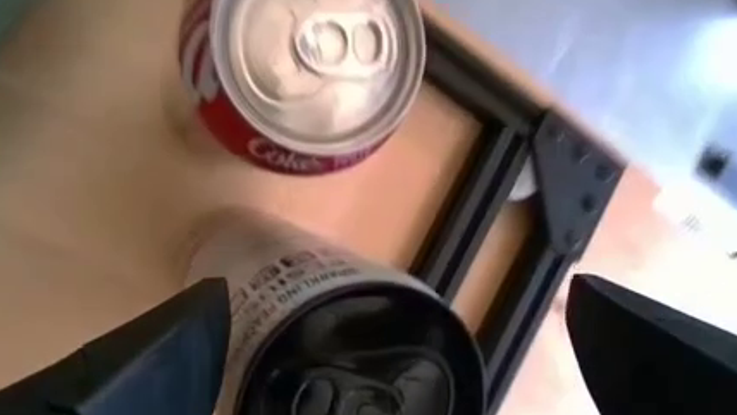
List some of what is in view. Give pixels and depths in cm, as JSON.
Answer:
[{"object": "red cola can", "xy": [303, 52], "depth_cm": 13.8}, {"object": "dark-topped silver can", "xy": [350, 398], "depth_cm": 11.8}]

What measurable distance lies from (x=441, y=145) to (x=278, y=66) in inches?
6.32

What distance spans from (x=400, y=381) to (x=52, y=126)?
0.607ft

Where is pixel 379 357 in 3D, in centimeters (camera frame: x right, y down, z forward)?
(0.2, 3.3, 12.1)

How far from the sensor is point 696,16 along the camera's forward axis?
113.3cm

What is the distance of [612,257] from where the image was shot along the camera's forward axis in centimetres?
32.9

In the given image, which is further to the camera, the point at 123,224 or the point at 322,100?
the point at 123,224

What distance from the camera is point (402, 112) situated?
0.15 metres

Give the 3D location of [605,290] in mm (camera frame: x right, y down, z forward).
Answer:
(42, 15, 99)

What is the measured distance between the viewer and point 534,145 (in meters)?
0.28

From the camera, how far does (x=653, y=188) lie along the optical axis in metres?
0.34

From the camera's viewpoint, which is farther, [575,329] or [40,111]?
[40,111]

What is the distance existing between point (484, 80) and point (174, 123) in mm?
145

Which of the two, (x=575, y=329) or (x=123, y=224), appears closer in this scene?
(x=575, y=329)

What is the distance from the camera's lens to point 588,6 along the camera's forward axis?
1.04 metres

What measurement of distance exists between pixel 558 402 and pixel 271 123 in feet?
0.86

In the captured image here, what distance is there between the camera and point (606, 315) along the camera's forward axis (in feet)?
0.31

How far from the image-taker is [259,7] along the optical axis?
0.439 ft
